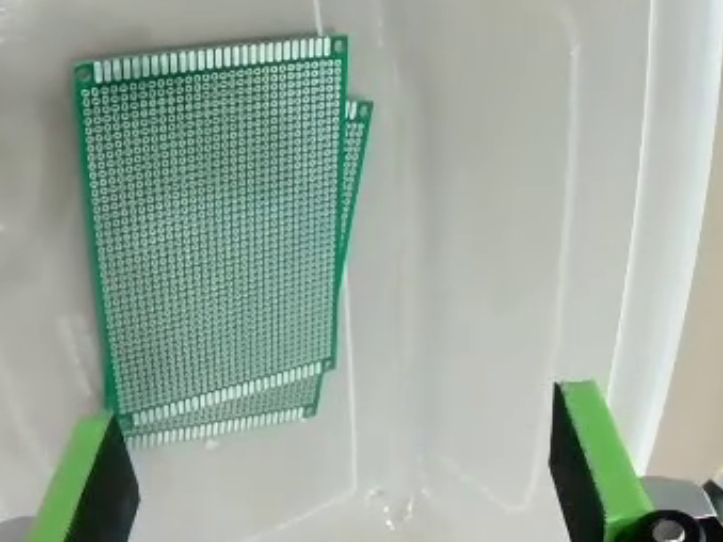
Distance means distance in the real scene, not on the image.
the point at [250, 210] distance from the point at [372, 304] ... 0.07 m
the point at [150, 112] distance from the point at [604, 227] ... 0.13 m
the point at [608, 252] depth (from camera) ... 0.20 m
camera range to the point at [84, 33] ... 0.18 m
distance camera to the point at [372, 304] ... 0.28 m
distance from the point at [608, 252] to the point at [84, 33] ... 0.15 m
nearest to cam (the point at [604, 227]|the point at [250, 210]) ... the point at [604, 227]
